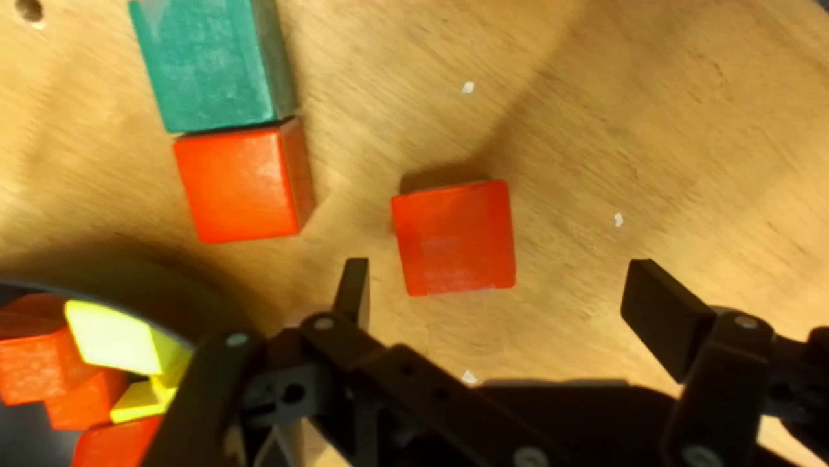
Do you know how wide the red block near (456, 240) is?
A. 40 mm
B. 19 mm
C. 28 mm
A.

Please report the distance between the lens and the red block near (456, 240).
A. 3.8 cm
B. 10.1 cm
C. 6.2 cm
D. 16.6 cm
D.

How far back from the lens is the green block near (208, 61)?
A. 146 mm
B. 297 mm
A.

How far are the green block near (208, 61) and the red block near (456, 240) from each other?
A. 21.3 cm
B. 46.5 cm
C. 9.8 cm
C.

